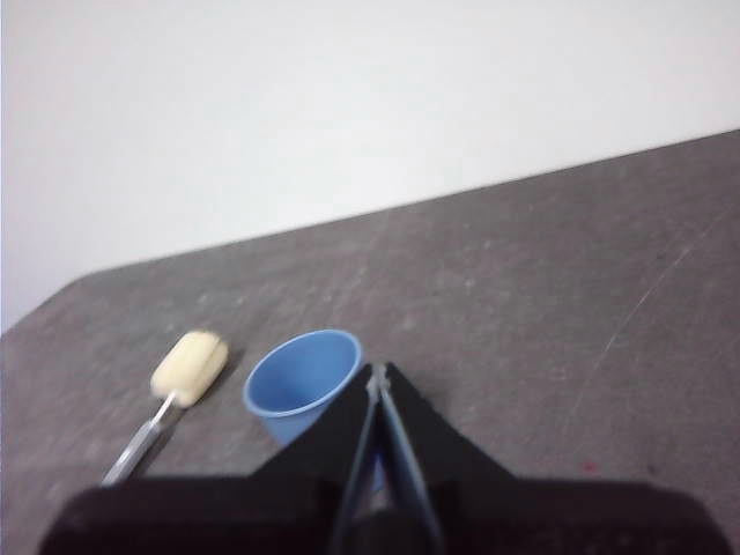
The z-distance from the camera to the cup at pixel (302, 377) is 0.39 meters.
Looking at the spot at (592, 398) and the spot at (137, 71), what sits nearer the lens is the spot at (592, 398).
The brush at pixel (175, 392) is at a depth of 0.53 meters.
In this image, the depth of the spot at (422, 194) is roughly 0.81 meters.
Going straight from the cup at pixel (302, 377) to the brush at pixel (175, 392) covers 0.21 meters.
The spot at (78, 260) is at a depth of 1.02 meters.
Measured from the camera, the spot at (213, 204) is 0.89 meters away.
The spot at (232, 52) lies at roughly 0.75 meters from the camera.
